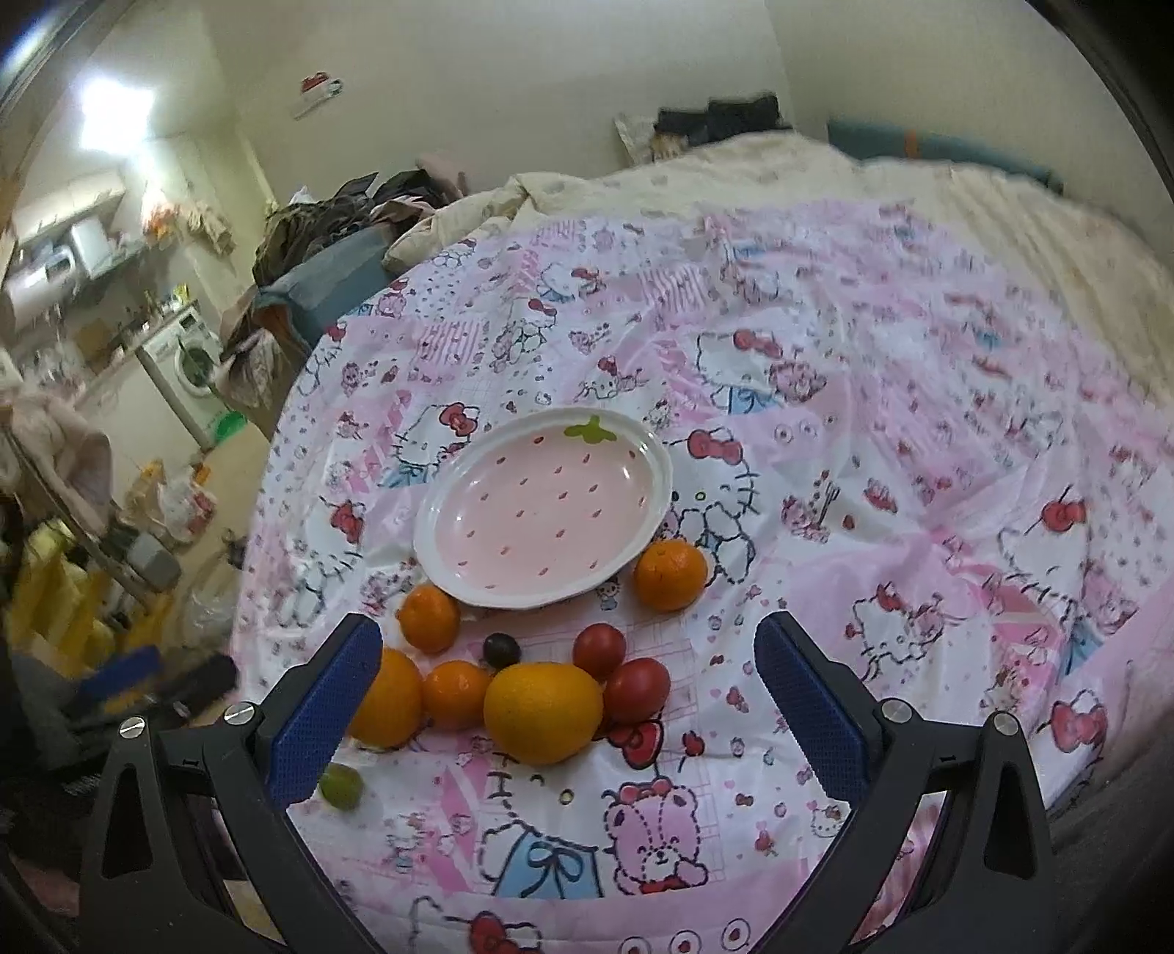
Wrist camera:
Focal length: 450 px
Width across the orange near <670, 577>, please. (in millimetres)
42 mm
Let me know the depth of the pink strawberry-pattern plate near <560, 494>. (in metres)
0.360 m
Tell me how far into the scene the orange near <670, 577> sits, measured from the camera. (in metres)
0.250 m
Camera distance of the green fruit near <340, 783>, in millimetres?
196 mm
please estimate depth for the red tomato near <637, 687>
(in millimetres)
212 mm
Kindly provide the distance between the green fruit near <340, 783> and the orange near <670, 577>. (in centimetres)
23.1 cm
